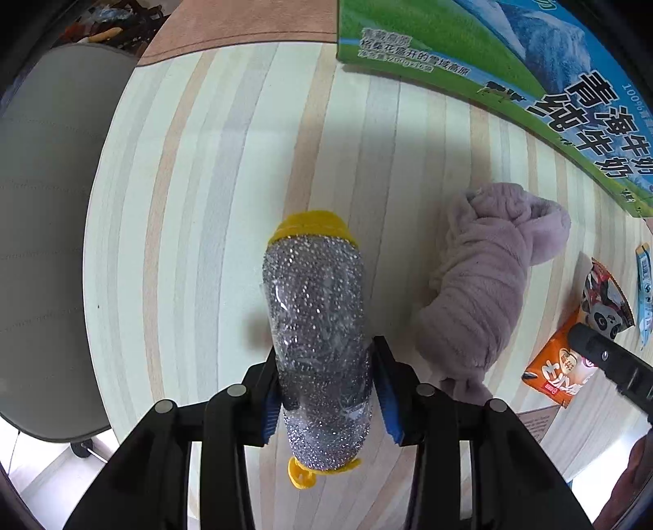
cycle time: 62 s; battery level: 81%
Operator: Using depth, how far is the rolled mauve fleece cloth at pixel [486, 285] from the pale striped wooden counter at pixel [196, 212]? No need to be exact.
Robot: I'd say 15 centimetres.
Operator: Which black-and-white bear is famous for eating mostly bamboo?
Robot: The giant panda is famous for eating mostly bamboo.
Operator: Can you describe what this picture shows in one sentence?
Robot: A black gripper reaches over a striped round table towards a glittery silver cylinder with yellow ends, with a bundled purple cloth, snack packets and a colourful box with Chinese writing nearby.
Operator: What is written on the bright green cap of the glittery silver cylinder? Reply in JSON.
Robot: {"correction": "The cap of the glittery silver cylinder is yellow, not green, and no writing is visible on it."}
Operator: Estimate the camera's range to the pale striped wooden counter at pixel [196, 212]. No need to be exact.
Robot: 12 centimetres, roughly.
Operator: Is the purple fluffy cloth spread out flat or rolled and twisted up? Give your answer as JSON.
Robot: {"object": "purple fluffy cloth", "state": "rolled and twisted up"}
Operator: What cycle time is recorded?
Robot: The recorded cycle time is 62 s.
